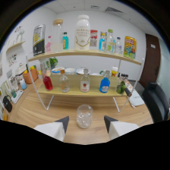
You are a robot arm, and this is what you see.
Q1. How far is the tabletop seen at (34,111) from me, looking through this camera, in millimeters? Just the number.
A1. 326

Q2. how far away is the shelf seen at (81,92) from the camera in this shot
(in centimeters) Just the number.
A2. 29.0

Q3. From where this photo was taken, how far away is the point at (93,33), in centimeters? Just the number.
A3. 145.8

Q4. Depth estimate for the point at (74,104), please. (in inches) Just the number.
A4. 16.8

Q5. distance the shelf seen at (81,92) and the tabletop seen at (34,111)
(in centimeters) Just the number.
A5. 36.6

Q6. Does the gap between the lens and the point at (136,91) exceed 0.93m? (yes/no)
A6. Yes

